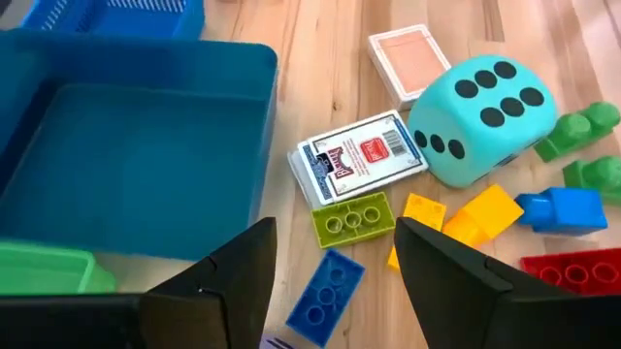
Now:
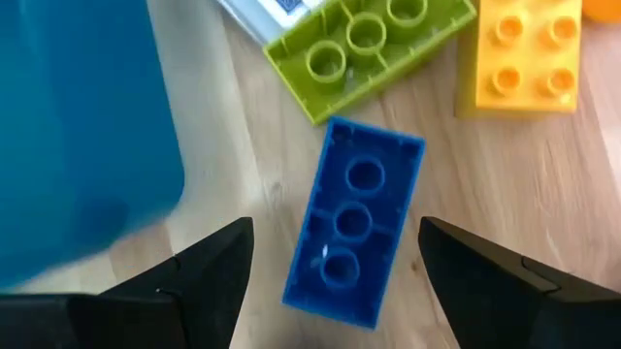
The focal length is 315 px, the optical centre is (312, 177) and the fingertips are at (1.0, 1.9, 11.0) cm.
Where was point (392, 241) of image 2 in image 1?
[340, 309]
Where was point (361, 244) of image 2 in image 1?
[327, 306]
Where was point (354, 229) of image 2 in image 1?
[326, 299]
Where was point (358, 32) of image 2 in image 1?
[350, 217]
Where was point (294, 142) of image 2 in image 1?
[308, 252]
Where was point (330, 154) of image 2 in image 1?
[325, 262]
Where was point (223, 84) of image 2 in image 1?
[285, 215]
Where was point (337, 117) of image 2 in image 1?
[331, 248]
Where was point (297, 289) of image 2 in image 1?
[293, 320]
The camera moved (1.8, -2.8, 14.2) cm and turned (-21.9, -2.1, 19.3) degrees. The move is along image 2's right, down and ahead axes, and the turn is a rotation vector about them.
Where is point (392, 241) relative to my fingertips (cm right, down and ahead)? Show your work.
Match in image 1: (340, 309)
Lens distortion: small
Without the rotation = (340, 309) rotated by (21.9, 2.1, -19.3) degrees = (369, 167)
Shift in y = 167 - 241 = -74 px
Pixels from centre = 167 - 177 = -10 px
Depth = (focal length · move down - pixels from centre · move ahead) / shift = (315 · (-2.8) - (-10) · 14.2) / (-74) = (-882 - (-142)) / (-74) = -740 / (-74) = 10.0 cm
Right of the camera = (x - centre x) · depth / focal length = (392 - 312) · 10.0 / 315 = 2.5 cm
Down from the camera = (y - centre y) · depth / focal length = (241 - 177) · 10.0 / 315 = 2.0 cm
Offset = (right, down, depth) - fingertips = (2.5, 2.0, 10.0) - (1.0, 1.9, 11.0) = (1.5, 0.1, -1.0) cm
Between the fingers? yes
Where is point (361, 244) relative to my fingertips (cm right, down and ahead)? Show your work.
Match in image 1: (327, 306)
Lens distortion: small
Without the rotation = (327, 306) rotated by (21.9, 2.1, -19.3) degrees = (357, 168)
Shift in y = 168 - 244 = -76 px
Pixels from centre = 168 - 177 = -9 px
Depth = (focal length · move down - pixels from centre · move ahead) / shift = (315 · (-2.8) - (-9) · 14.2) / (-76) = (-882 - (-127.8)) / (-76) = -754.2 / (-76) = 9.9 cm
Right of the camera = (x - centre x) · depth / focal length = (361 - 312) · 9.9 / 315 = 1.5 cm
Down from the camera = (y - centre y) · depth / focal length = (244 - 177) · 9.9 / 315 = 2.1 cm
Offset = (right, down, depth) - fingertips = (1.5, 2.1, 9.9) - (1.0, 1.9, 11.0) = (0.5, 0.2, -1.1) cm
Between the fingers? yes
